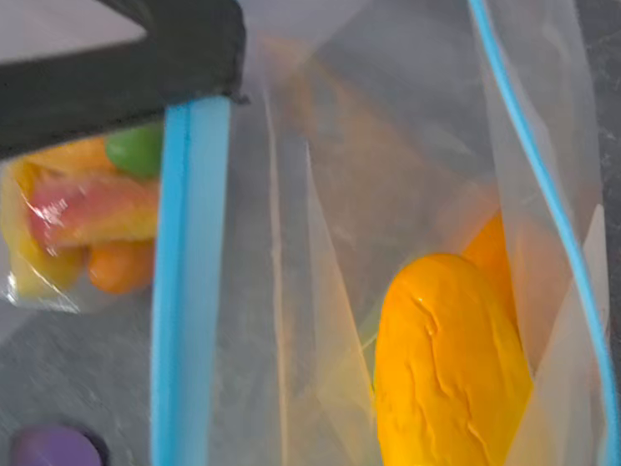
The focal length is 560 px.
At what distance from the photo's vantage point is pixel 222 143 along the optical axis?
0.100 m

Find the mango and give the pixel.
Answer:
(447,428)

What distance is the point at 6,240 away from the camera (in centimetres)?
52.2

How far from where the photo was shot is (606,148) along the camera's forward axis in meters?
0.397

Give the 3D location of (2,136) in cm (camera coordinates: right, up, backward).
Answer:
(-4.4, 1.3, -9.5)

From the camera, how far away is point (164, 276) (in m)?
0.105

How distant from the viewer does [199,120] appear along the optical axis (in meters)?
0.099

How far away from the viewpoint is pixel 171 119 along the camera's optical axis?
97 mm

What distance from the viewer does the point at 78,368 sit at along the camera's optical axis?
553mm

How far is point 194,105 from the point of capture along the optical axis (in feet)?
0.322
